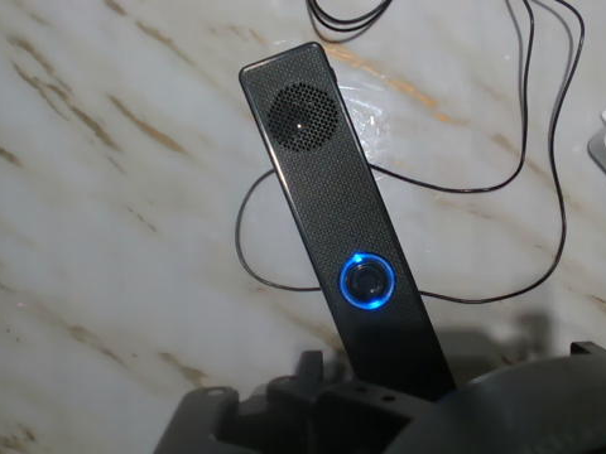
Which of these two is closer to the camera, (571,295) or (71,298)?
(571,295)

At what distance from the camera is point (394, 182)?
42.2 cm

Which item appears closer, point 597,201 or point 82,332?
point 597,201

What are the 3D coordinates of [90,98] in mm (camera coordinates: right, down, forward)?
(-158, -96, 442)

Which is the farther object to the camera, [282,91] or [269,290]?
[269,290]

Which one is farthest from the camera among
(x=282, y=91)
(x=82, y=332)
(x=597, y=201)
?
(x=82, y=332)

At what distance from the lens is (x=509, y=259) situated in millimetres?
415

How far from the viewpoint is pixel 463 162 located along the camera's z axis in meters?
0.417

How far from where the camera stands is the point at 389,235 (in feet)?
1.198

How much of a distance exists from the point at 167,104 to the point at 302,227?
0.153m

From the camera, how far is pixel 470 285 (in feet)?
1.371

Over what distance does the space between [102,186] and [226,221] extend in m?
0.096

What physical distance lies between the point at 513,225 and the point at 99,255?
0.310 m

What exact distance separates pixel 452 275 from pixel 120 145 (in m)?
0.267

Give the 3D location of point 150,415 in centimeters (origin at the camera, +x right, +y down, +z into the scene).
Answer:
(-11.4, 14.2, 44.0)

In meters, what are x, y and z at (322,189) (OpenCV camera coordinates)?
(0.013, -0.024, 0.367)

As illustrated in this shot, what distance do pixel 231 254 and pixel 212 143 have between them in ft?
0.277

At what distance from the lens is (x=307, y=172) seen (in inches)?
14.45

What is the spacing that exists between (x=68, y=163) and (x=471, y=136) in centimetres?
30.1

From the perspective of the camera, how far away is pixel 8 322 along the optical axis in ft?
1.472

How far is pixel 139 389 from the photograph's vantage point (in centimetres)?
44.1

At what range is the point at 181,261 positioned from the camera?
1.434 feet

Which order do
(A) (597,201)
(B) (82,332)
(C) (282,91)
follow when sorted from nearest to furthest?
(C) (282,91)
(A) (597,201)
(B) (82,332)
